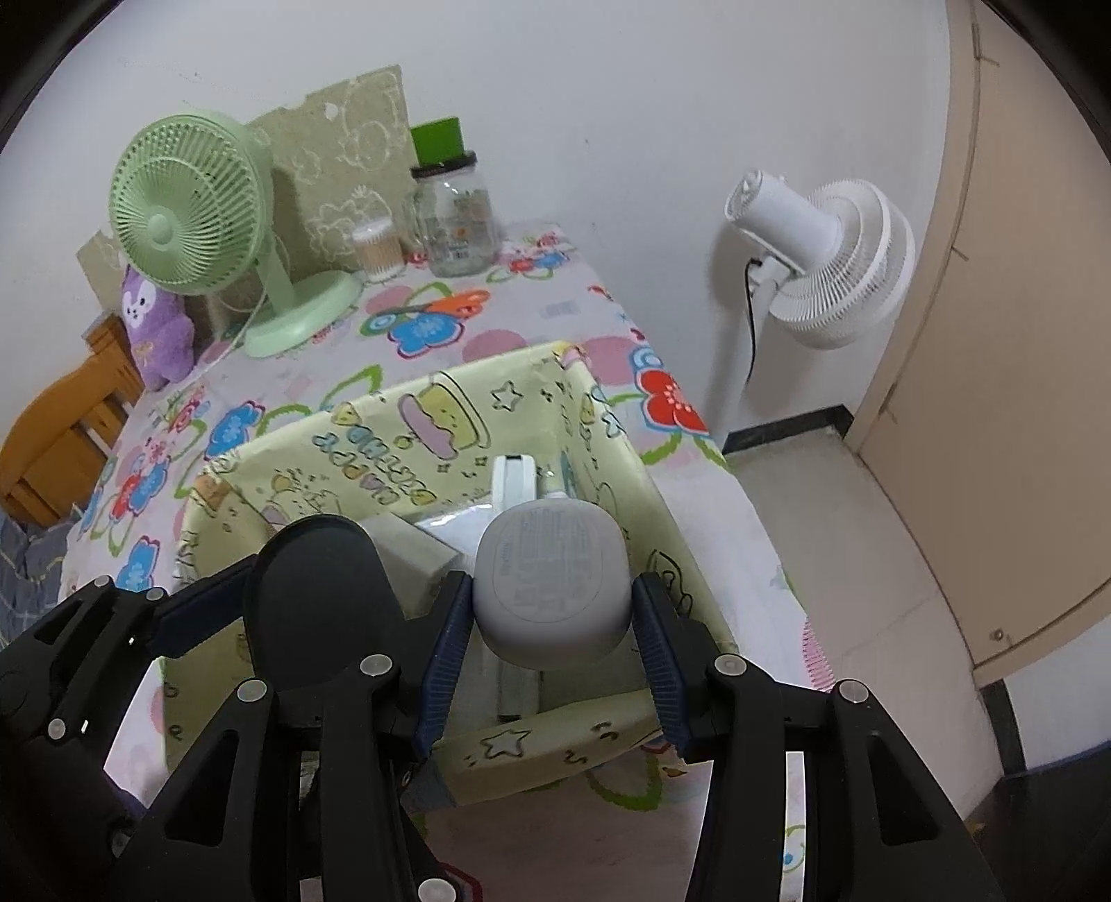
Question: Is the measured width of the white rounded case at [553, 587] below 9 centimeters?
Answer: yes

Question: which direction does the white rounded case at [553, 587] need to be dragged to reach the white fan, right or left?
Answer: right

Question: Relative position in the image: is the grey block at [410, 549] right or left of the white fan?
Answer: left

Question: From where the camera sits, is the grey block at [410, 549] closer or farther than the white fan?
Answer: closer

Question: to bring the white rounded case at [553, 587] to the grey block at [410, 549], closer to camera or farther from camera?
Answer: farther

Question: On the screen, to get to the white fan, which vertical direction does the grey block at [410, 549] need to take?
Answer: up

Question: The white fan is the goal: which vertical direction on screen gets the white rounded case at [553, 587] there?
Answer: up

